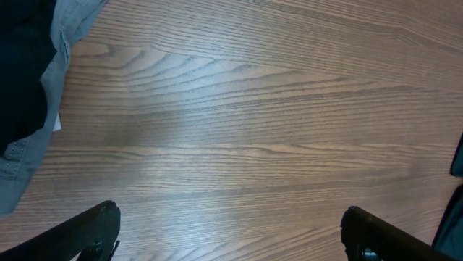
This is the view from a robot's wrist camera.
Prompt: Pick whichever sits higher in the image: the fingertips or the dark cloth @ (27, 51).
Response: the dark cloth @ (27, 51)

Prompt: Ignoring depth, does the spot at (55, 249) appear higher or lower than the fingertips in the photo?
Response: lower

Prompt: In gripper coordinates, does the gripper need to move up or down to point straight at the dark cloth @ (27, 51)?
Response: up

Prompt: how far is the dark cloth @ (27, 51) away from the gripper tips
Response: 196 mm

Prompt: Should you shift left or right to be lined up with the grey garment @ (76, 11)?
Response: left

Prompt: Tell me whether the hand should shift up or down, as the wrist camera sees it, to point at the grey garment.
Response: up

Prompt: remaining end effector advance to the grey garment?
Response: 169 mm

